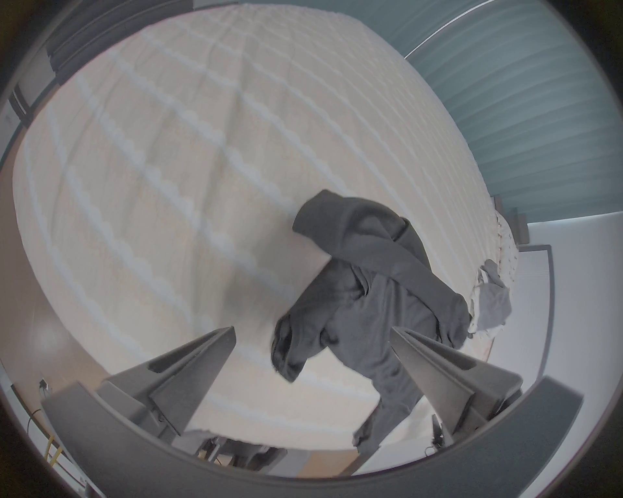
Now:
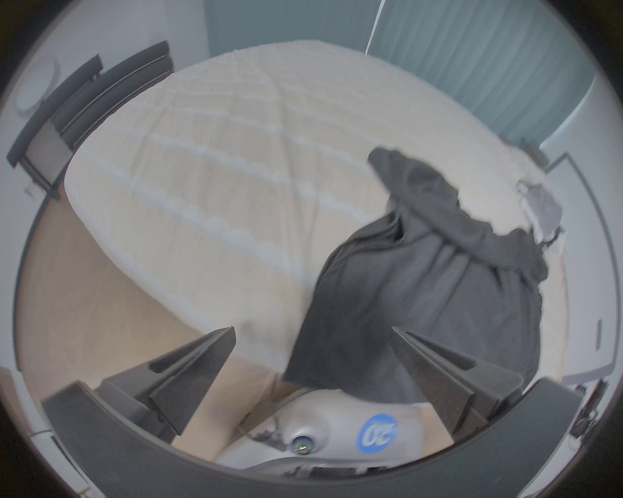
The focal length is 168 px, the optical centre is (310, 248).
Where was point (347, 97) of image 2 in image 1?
[333, 142]
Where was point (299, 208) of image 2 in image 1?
hidden
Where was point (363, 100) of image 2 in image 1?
[354, 151]
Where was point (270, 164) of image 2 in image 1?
[174, 287]
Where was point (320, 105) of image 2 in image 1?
[280, 160]
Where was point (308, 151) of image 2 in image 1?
[223, 270]
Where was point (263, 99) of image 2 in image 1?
[203, 130]
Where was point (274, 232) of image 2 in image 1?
hidden
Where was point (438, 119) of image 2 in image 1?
[437, 188]
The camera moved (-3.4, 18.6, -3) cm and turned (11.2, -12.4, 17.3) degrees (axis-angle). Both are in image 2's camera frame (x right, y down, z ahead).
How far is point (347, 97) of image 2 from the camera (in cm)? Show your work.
Match in image 1: (333, 142)
Lens distortion: too large to triangulate
Depth ≈ 26.1 cm
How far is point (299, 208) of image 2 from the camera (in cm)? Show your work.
Match in image 1: hidden, so can't triangulate
Depth ≈ 15.5 cm
